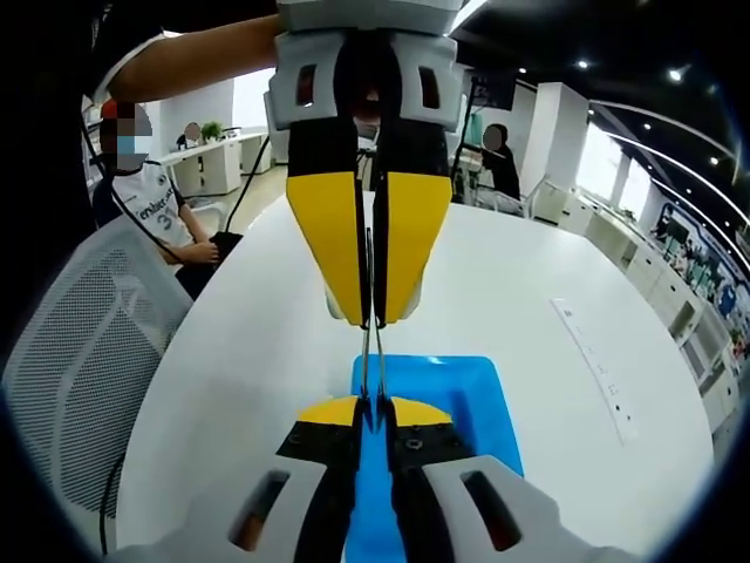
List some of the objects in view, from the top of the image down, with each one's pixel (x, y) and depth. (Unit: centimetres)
green potted plant: [210, 130]; 240.2 cm
white cabinet: [251, 147]; 314.3 cm
white cabinet: [222, 167]; 251.2 cm
white desk: [213, 168]; 251.7 cm
white cabinet: [546, 204]; 289.5 cm
white cabinet: [575, 216]; 223.7 cm
blue plastic tray: [469, 388]; 21.0 cm

